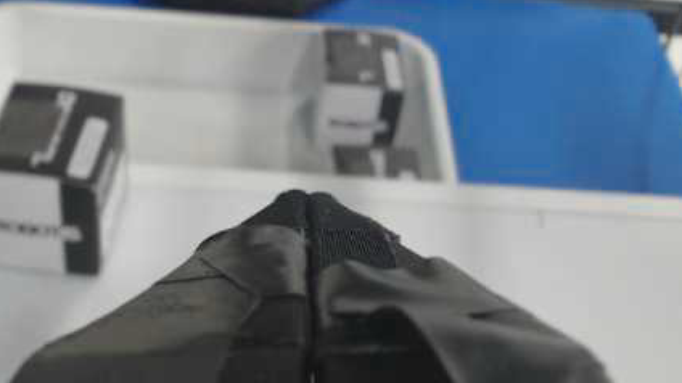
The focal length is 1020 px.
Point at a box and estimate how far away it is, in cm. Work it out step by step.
Position in the image: (49, 177)
Edges: (39, 268), (61, 87)
Apparent size = √((61 − 39)² + (268 − 87)²) = 182 px
True size ≈ 7.8 cm
Distance = focal length × true size / apparent size = 1020 × 7.8 / 182 = 43.7 cm
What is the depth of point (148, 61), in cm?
64.3
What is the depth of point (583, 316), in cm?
45.3
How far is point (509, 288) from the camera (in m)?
0.461
